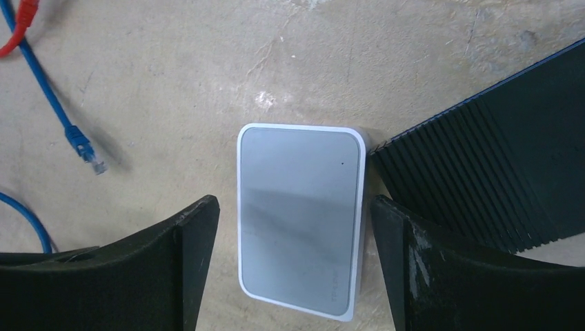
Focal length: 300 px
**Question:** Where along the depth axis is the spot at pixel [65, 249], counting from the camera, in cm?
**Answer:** 27.1 centimeters.

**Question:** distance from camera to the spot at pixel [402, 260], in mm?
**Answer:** 101 millimeters.

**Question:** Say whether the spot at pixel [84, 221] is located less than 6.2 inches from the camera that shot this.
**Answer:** No.

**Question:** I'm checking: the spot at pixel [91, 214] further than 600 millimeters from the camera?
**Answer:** No.

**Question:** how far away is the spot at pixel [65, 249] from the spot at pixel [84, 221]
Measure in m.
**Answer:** 0.045 meters.

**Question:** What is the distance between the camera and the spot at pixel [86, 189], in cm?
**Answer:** 24.7 centimeters.

